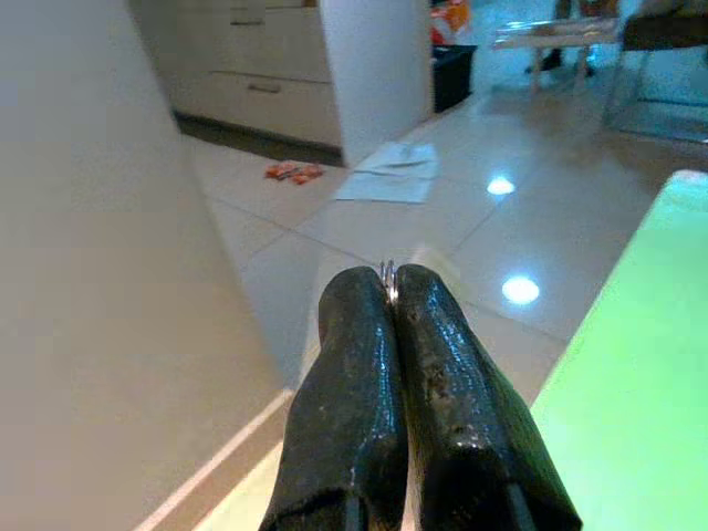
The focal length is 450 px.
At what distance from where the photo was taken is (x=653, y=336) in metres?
0.31

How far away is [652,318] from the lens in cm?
32.6

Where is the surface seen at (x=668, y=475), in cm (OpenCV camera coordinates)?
(16.6, 11.3, 23.8)

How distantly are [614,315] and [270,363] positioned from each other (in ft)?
2.06

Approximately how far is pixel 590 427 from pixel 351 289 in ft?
0.82

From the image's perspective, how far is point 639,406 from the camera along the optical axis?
272 millimetres

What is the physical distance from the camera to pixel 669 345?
0.31 meters

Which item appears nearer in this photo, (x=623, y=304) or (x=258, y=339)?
(x=623, y=304)

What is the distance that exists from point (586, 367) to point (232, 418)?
0.67 m

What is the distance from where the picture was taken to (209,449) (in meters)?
0.79

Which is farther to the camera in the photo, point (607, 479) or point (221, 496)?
point (221, 496)

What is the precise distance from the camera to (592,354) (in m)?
0.31

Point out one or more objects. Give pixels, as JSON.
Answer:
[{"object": "thin metal ring", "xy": [387, 269]}]

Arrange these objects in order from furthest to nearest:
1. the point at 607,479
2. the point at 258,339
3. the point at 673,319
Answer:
the point at 258,339
the point at 673,319
the point at 607,479

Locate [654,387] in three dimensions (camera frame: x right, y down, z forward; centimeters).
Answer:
(18.7, 7.9, 28.1)

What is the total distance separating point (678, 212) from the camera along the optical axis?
42.3cm

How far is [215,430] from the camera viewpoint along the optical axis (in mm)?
787
